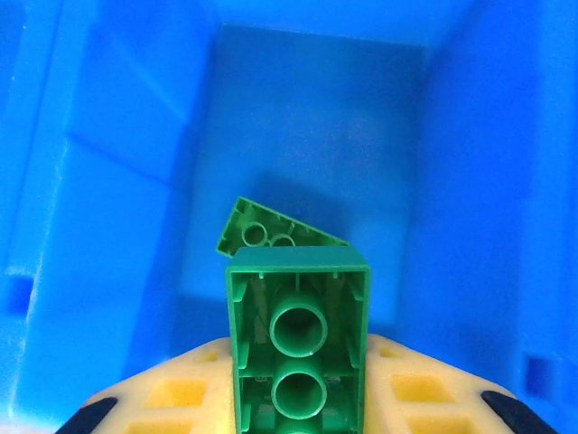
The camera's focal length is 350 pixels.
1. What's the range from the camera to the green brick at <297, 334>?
The distance between the camera and the green brick at <297, 334> comes out to 0.086 m.
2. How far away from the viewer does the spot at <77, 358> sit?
Seen from the camera, the spot at <77, 358> lies at a depth of 0.118 m.
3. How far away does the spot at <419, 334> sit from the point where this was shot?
The distance between the lens and the spot at <419, 334> is 0.164 m.
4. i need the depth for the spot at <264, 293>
From where the picture was taken, the spot at <264, 293> is about 0.089 m away.
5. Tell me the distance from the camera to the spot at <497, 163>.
Relative to the camera, the spot at <497, 163> sits at a depth of 0.118 m.
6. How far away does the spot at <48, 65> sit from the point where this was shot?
Looking through the camera, the spot at <48, 65> is about 0.103 m away.
